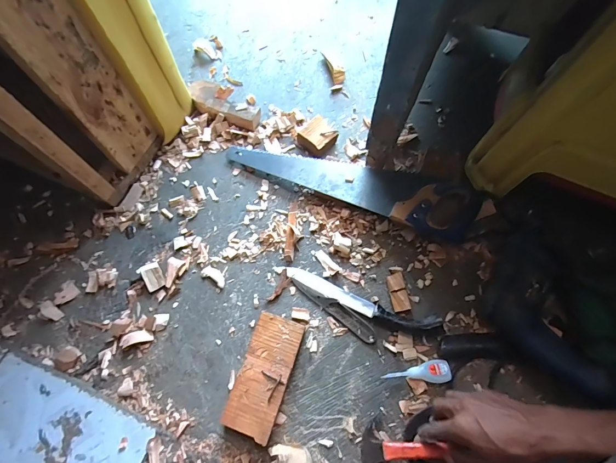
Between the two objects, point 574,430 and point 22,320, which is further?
point 22,320

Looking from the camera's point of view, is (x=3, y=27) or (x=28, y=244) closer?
(x=3, y=27)

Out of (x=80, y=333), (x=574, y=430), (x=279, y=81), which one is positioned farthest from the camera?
(x=279, y=81)

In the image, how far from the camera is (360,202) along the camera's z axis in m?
0.61

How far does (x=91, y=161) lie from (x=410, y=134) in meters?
0.61

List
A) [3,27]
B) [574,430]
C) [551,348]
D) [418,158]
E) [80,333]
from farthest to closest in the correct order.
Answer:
[418,158] → [80,333] → [551,348] → [3,27] → [574,430]

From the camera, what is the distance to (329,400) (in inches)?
20.78

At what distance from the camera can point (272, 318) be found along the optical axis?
54.4cm

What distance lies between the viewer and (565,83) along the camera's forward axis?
0.44m

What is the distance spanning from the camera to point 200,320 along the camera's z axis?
1.881ft

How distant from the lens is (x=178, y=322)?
1.875 ft

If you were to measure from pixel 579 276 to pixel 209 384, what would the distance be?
2.058 ft

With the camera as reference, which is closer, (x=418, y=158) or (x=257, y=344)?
(x=257, y=344)

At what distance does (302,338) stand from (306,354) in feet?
0.09

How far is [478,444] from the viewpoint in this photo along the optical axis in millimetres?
386

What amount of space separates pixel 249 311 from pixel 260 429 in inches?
7.15

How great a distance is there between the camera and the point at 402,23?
0.40 m

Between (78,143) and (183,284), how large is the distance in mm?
289

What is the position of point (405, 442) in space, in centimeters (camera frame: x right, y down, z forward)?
(14.2, 30.7, 47.7)

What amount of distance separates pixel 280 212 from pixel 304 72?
0.36m

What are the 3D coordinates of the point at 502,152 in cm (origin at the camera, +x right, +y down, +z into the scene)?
(33.8, -13.7, 57.0)

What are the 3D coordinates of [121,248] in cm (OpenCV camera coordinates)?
(-35.1, 3.1, 61.9)

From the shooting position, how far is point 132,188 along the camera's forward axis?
65.6cm
